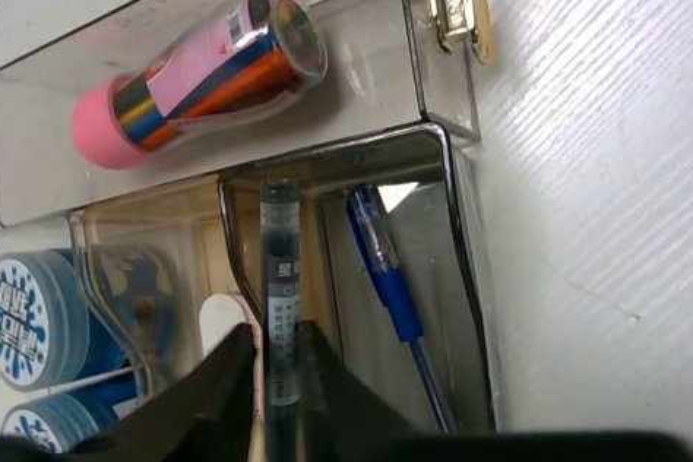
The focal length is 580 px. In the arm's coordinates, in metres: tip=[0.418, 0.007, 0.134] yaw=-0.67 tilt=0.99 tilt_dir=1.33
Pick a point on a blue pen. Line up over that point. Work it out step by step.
Blue pen: pixel (391, 284)
Where the gripper would land: (420, 302)
Gap right in the picture ~ -0.010 m
Gap up in the picture ~ 0.008 m
Picture right, in the arm's axes = (cos(yaw), sin(yaw)) = (cos(-0.67), sin(-0.67)) = (0.784, -0.621)
Picture up, in the arm's axes = (-sin(yaw), cos(yaw)) = (0.621, 0.784)
Move = gap right * picture right + gap up * picture up = -0.010 * (0.784, -0.621) + 0.008 * (0.621, 0.784) = (-0.003, 0.012) m
New position = tip + move = (0.418, 0.007) + (-0.003, 0.012) = (0.415, 0.019) m
Length of the move = sqrt((-0.003)**2 + 0.012**2) = 0.012 m
Lined up before moving (within 0.02 m)? 0.012 < 0.02, so yes
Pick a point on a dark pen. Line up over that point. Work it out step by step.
Dark pen: pixel (279, 269)
Where the gripper would land: (420, 302)
Gap right in the picture ~ 0.010 m, after correcting for the viewing angle (in raw pixels, the point is left of the landing spot)
Gap up in the picture ~ 0.017 m
Picture right, in the arm's axes = (cos(yaw), sin(yaw)) = (cos(-0.67), sin(-0.67)) = (0.784, -0.621)
Picture up, in the arm's axes = (-sin(yaw), cos(yaw)) = (0.621, 0.784)
Move = gap right * picture right + gap up * picture up = 0.010 * (0.784, -0.621) + 0.017 * (0.621, 0.784) = (0.018, 0.007) m
New position = tip + move = (0.418, 0.007) + (0.018, 0.007) = (0.436, 0.014) m
Length of the move = sqrt(0.018**2 + 0.007**2) = 0.019 m
Lined up before moving (within 0.02 m)? 0.019 < 0.02, so yes
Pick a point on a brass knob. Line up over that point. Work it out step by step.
Brass knob: pixel (467, 0)
Where the gripper would land: (420, 302)
Gap right in the picture ~ 0.032 m
Gap up in the picture ~ 0.100 m
Picture right, in the arm's axes = (cos(yaw), sin(yaw)) = (cos(-0.67), sin(-0.67)) = (0.784, -0.621)
Picture up, in the arm's axes = (-sin(yaw), cos(yaw)) = (0.621, 0.784)
Move = gap right * picture right + gap up * picture up = 0.032 * (0.784, -0.621) + 0.100 * (0.621, 0.784) = (0.087, 0.059) m
New position = tip + move = (0.418, 0.007) + (0.087, 0.059) = (0.505, 0.066) m
Length of the move = sqrt(0.087**2 + 0.059**2) = 0.105 m
Lined up before moving (within 0.02 m)? 0.105 >= 0.02, so no
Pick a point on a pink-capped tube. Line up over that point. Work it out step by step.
Pink-capped tube: pixel (201, 76)
Where the gripper would land: (420, 302)
Gap right in the picture ~ -0.073 m
Gap up in the picture ~ 0.092 m
Picture right, in the arm's axes = (cos(yaw), sin(yaw)) = (cos(-0.67), sin(-0.67)) = (0.784, -0.621)
Picture up, in the arm's axes = (-sin(yaw), cos(yaw)) = (0.621, 0.784)
Move = gap right * picture right + gap up * picture up = -0.073 * (0.784, -0.621) + 0.092 * (0.621, 0.784) = (0.000, 0.117) m
New position = tip + move = (0.418, 0.007) + (0.000, 0.117) = (0.418, 0.124) m
Length of the move = sqrt(0.000**2 + 0.117**2) = 0.117 m
Lined up before moving (within 0.02 m)? 0.117 >= 0.02, so no
